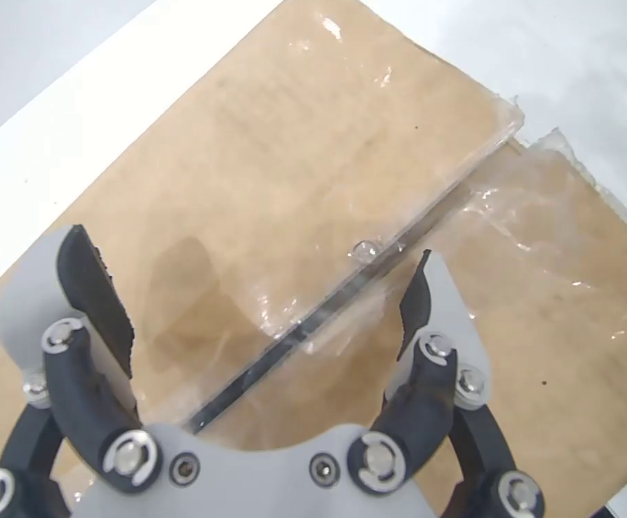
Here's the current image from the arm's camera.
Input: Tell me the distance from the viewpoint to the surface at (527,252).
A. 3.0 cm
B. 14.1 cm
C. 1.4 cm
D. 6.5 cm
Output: B. 14.1 cm
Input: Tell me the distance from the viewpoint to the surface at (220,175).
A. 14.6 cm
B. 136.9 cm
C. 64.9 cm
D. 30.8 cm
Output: A. 14.6 cm
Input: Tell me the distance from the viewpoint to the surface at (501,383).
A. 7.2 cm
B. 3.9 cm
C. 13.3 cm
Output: C. 13.3 cm
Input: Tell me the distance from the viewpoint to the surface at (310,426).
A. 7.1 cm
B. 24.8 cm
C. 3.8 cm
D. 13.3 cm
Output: D. 13.3 cm
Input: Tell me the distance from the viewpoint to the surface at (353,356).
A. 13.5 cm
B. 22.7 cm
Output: A. 13.5 cm
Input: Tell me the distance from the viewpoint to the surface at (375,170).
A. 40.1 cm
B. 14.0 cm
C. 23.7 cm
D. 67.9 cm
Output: B. 14.0 cm
